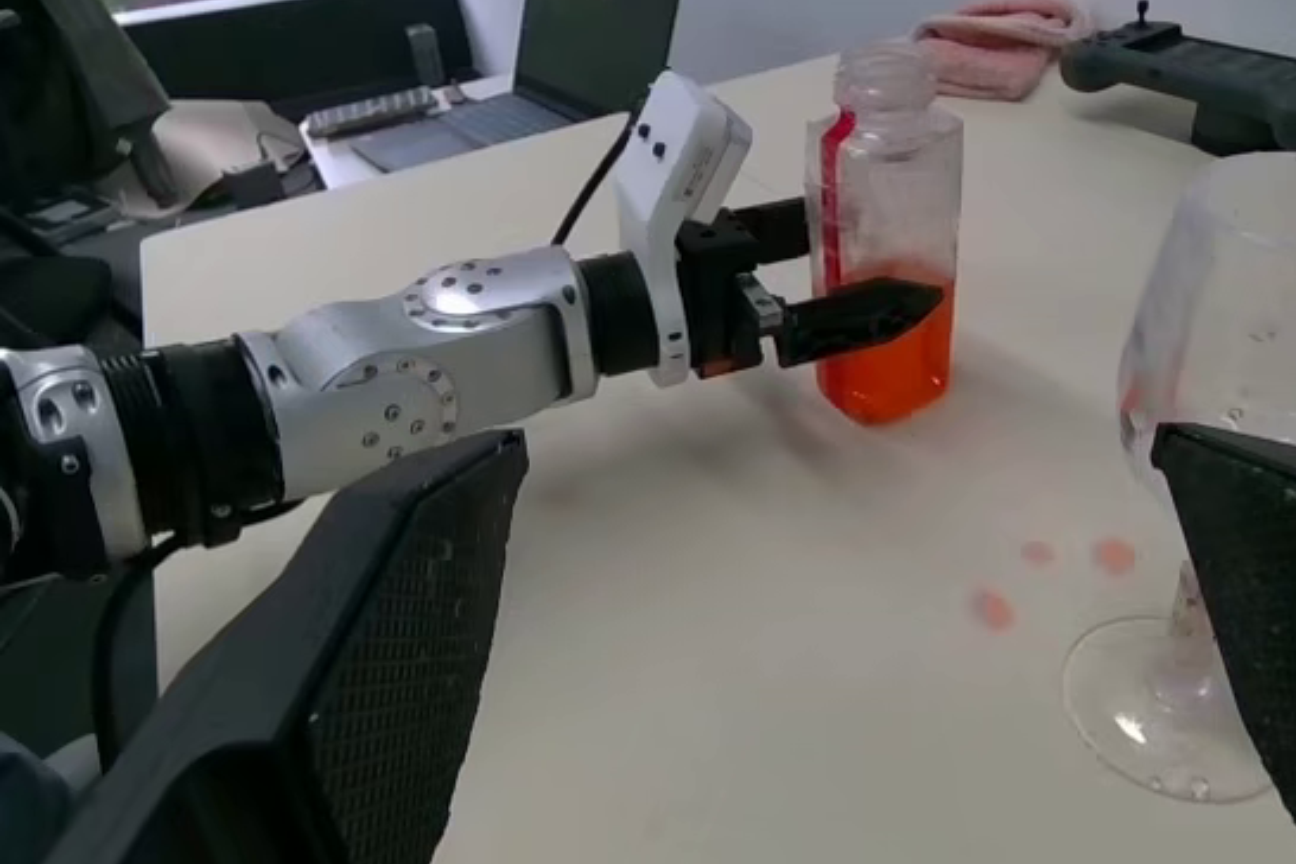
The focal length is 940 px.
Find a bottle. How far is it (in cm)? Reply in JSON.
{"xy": [884, 157], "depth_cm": 36.9}
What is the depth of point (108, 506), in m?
0.285
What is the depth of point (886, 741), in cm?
30.3
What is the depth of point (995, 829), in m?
0.276
